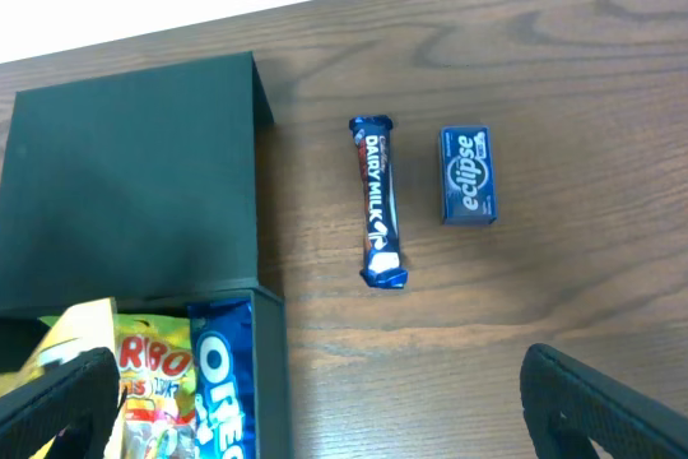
the lid at pixel <122, 223> vs the blue Eclipse box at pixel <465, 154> nearest fingers - the lid
